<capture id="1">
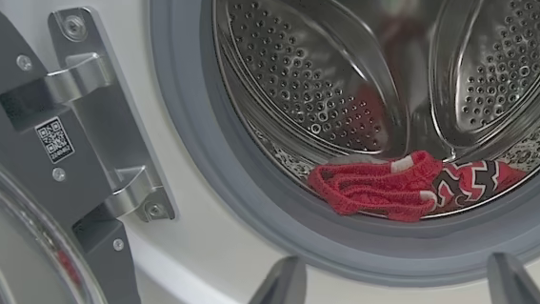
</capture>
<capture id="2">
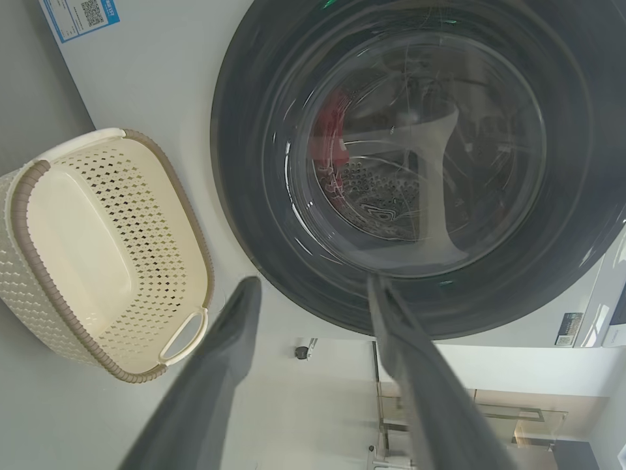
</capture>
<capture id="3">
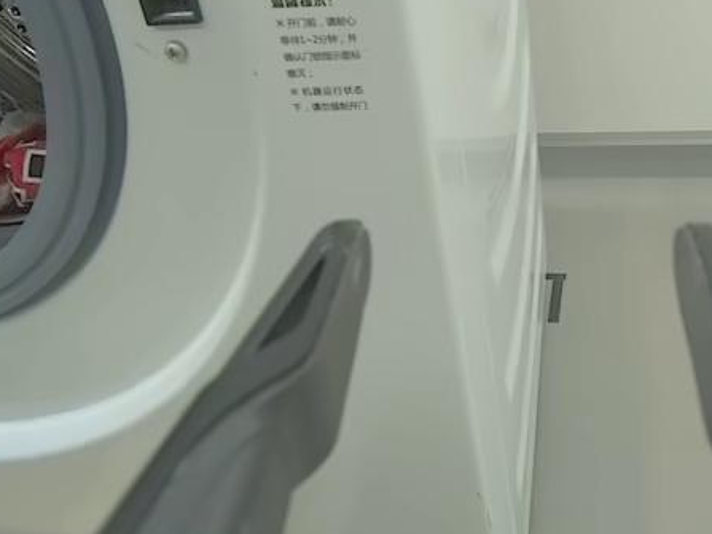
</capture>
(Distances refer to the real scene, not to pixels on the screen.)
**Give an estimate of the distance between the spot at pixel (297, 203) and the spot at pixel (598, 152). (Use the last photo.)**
Roughly 774 mm

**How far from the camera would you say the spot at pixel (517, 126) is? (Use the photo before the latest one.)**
Roughly 333 mm

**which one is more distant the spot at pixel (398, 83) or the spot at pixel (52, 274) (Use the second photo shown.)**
The spot at pixel (52, 274)

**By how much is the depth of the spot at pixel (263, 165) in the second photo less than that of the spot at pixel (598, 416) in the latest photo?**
272 mm

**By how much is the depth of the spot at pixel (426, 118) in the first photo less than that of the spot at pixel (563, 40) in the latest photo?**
275 mm

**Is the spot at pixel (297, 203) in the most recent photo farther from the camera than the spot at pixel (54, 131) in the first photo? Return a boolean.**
True

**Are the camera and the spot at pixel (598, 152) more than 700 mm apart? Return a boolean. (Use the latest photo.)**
True

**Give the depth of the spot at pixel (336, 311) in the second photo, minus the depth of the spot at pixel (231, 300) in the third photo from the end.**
82 mm

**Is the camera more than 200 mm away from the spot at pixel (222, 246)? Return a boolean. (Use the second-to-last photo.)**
True

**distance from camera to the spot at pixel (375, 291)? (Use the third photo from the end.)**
Roughly 336 mm

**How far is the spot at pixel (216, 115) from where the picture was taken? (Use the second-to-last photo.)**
Roughly 333 mm

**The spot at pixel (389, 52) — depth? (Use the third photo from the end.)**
Roughly 551 mm

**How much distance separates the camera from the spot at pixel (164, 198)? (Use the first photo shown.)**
Roughly 324 mm

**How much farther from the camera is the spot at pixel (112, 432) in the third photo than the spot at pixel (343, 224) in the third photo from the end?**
70 mm

